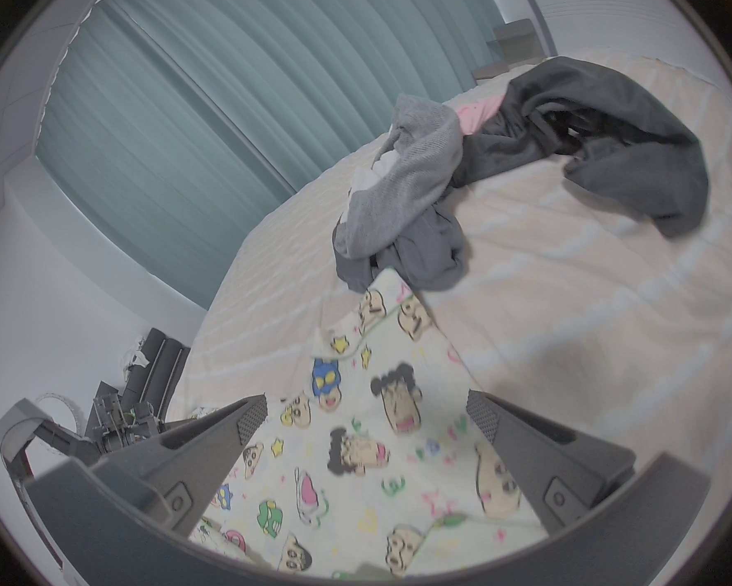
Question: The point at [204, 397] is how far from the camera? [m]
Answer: about 0.378 m

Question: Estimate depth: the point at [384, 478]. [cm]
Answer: about 13.7 cm

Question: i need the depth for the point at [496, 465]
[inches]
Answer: about 3.8 in

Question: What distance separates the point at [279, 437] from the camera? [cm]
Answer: about 21.2 cm

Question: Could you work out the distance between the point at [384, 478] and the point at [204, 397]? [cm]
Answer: about 45.7 cm

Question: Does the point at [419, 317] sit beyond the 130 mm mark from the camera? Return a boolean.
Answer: true

